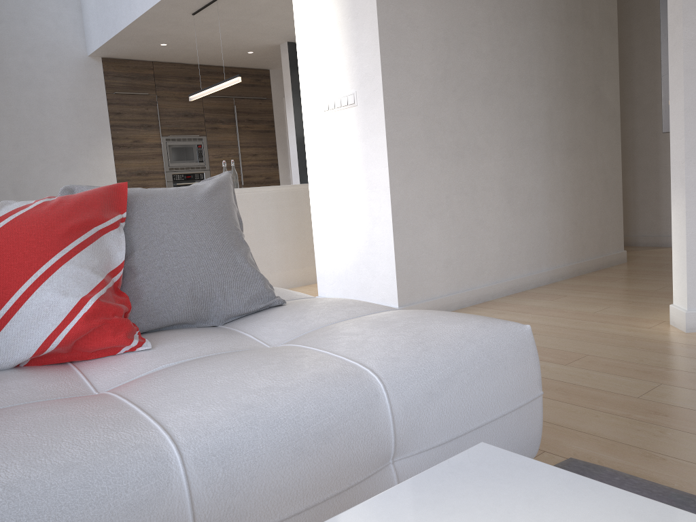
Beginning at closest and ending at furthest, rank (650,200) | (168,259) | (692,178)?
(168,259) < (692,178) < (650,200)

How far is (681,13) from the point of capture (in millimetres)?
2595

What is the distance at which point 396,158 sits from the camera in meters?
3.28

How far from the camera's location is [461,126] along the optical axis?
142 inches

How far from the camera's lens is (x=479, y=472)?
2.15 ft

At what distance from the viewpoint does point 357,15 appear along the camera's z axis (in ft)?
10.7

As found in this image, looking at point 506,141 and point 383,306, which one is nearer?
point 383,306

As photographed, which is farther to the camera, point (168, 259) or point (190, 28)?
point (190, 28)

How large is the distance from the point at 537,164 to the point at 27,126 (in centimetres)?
532

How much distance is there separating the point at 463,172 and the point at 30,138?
5036 millimetres

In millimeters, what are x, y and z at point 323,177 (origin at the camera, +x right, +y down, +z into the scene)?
(-148, -516, 3703)

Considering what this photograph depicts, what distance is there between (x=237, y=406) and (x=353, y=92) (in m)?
2.66

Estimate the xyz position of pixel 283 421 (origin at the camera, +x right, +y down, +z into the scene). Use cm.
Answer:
(-11, 27, 101)

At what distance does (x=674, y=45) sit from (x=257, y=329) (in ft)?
7.60

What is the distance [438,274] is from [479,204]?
1.84ft

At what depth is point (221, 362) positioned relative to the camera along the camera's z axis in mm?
1224

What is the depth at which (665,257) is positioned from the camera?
4.99 m

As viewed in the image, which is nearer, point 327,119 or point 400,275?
point 400,275

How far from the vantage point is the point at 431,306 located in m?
3.49

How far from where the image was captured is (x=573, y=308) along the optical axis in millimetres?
3397

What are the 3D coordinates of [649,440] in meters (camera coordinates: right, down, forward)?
(0.84, 0.50, 1.69)

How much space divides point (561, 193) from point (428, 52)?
157 cm

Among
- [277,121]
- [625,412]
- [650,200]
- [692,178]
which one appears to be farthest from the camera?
[277,121]
